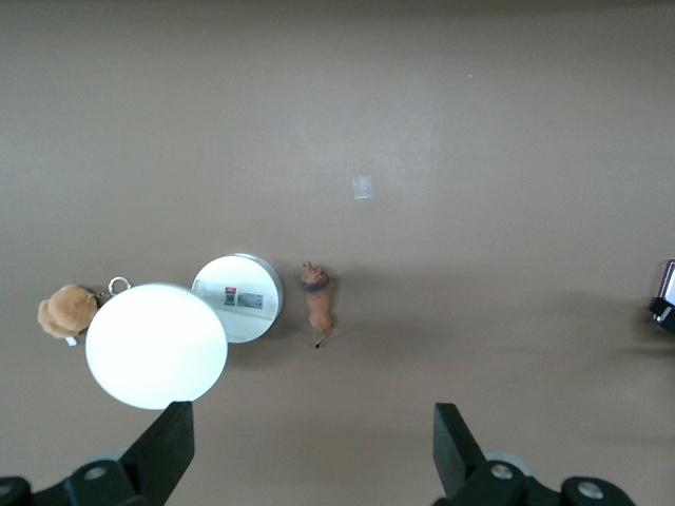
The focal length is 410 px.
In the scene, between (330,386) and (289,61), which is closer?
(289,61)

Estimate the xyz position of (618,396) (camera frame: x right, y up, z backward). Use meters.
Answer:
(0.386, -0.194, -0.562)

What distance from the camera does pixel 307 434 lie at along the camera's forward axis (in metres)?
0.594

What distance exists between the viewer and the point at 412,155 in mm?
535

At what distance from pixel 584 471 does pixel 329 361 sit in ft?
1.306

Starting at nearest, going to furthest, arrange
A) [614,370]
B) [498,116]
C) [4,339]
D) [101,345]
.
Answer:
[101,345], [498,116], [614,370], [4,339]

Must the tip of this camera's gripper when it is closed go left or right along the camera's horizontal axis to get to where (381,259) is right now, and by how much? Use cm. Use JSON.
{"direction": "right", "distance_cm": 6.5}

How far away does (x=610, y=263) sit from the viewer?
1.771 ft

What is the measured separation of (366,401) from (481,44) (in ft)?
1.639

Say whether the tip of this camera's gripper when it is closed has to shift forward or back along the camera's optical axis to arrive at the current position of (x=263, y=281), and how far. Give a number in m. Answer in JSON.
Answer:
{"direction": "forward", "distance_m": 0.372}

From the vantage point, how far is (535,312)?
553mm

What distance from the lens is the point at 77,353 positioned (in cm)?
59.6

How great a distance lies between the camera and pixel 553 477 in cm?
58.2

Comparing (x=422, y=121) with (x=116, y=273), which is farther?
(x=116, y=273)

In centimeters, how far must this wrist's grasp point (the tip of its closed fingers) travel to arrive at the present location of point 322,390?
43.9

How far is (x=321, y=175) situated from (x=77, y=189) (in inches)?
13.41

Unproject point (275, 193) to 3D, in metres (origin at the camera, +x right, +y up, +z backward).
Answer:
(-0.087, 0.086, -0.550)

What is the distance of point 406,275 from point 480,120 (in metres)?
0.223

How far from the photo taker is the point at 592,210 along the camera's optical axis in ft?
1.746

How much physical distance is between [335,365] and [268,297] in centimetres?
13.7

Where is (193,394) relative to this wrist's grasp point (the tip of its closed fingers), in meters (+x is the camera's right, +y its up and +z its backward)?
(-0.124, -0.063, -0.206)

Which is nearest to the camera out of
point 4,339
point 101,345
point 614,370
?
point 101,345

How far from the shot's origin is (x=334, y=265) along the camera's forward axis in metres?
0.559

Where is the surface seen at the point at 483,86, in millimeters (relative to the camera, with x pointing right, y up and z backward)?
(182, 218, -519)

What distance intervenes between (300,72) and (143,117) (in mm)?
219

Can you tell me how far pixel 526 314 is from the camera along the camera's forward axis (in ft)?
1.818

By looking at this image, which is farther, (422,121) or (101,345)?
(422,121)
